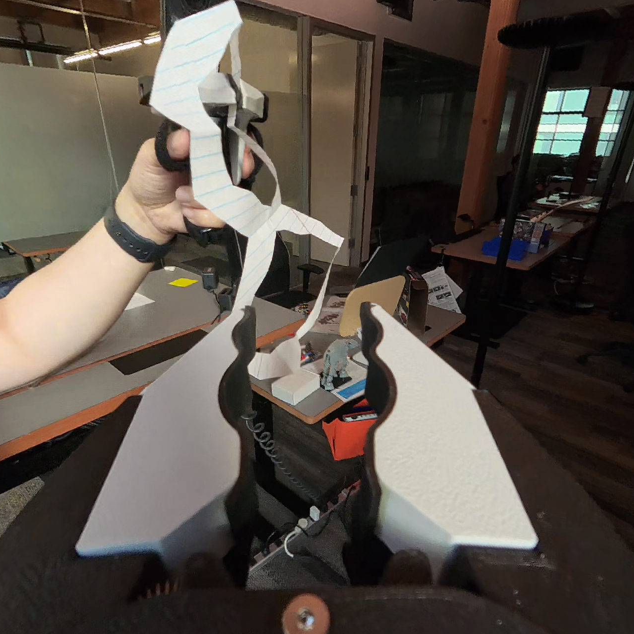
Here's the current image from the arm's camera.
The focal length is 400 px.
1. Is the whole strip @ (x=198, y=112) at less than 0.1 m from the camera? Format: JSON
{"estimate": false}
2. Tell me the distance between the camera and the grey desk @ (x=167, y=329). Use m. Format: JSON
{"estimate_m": 1.11}
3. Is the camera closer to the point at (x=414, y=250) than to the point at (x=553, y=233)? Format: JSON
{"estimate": true}
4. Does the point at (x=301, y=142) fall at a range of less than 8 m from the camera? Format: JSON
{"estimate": true}
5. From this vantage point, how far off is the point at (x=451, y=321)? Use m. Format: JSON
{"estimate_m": 2.09}
